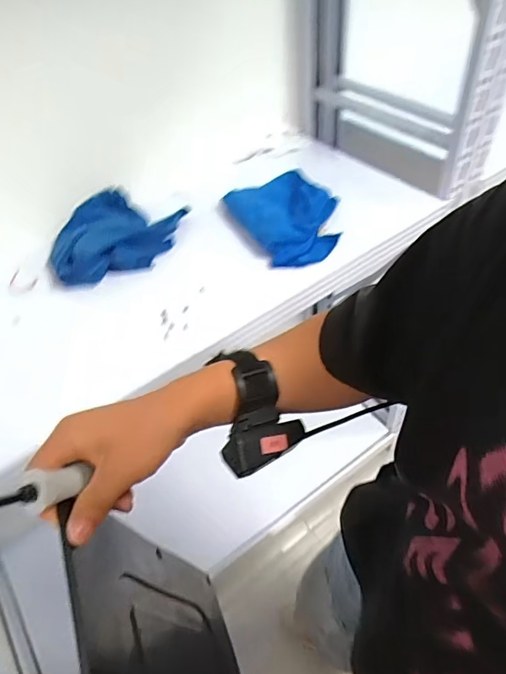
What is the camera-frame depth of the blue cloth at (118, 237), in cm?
82.5
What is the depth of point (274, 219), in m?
0.789
